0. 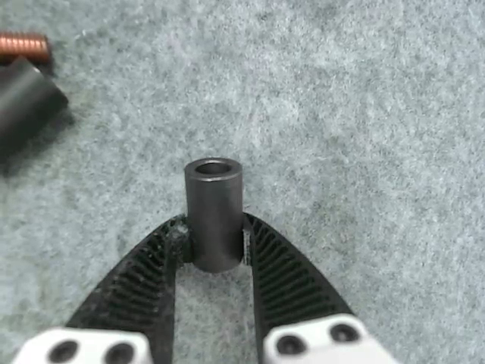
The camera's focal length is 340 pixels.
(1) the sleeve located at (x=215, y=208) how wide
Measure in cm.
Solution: 1.9 cm
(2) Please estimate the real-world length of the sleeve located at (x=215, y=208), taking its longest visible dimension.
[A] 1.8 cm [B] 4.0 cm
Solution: [B] 4.0 cm
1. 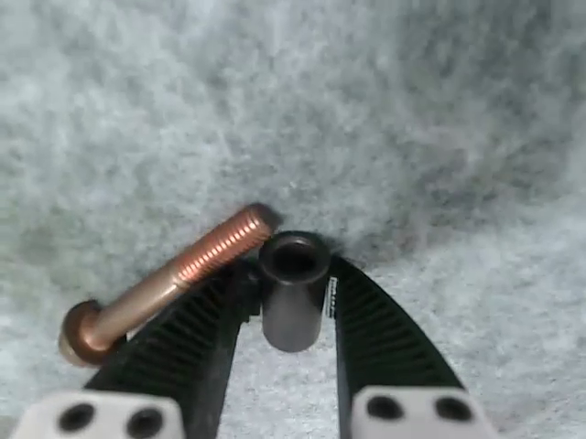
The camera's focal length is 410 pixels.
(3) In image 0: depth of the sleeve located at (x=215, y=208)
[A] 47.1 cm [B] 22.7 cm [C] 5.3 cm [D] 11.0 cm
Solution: [D] 11.0 cm
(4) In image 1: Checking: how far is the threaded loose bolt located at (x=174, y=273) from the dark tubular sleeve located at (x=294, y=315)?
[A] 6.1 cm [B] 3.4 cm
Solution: [B] 3.4 cm
